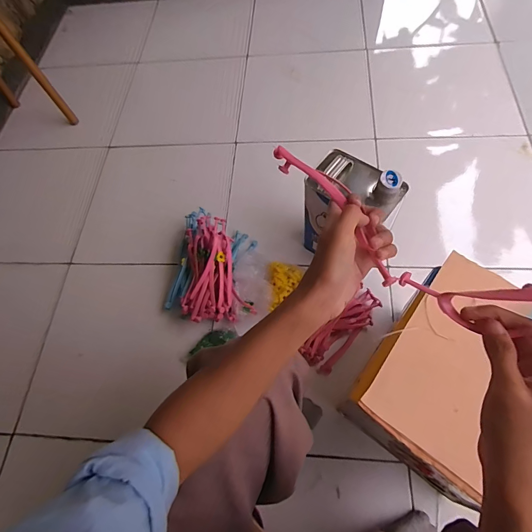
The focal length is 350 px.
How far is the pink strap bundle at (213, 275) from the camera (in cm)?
76.1
